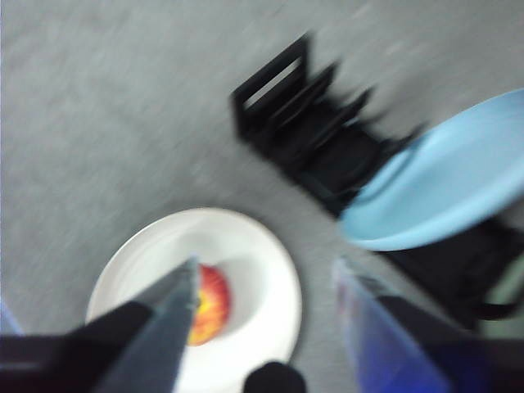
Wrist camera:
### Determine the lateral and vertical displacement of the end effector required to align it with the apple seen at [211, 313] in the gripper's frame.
left by 50 mm; down by 145 mm

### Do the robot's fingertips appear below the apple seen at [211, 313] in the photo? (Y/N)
N

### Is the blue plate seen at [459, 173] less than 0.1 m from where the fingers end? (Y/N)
N

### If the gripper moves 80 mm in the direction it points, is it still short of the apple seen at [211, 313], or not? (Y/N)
Y

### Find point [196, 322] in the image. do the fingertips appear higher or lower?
higher

